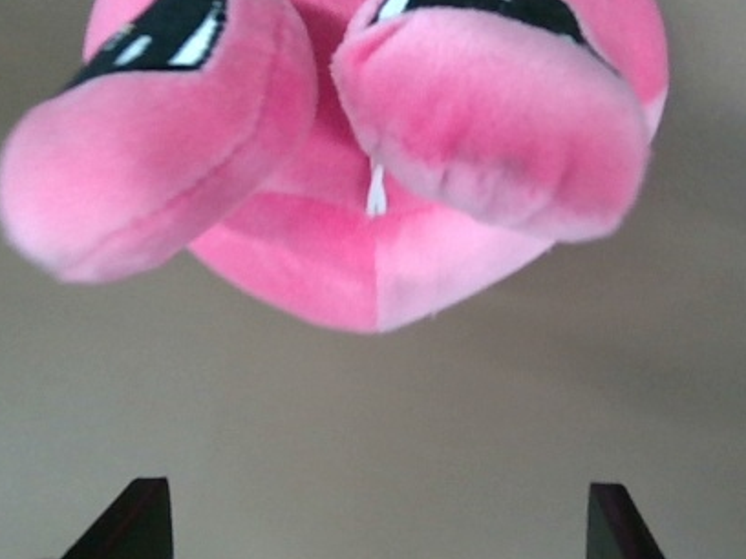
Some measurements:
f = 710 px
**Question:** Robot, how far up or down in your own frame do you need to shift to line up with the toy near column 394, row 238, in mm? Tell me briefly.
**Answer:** I'd say 60 mm up.

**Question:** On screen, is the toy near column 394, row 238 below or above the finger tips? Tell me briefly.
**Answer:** In the 2D image, the toy near column 394, row 238 is above the finger tips.

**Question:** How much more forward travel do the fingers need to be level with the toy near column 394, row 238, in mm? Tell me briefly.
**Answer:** Close to 7 mm.

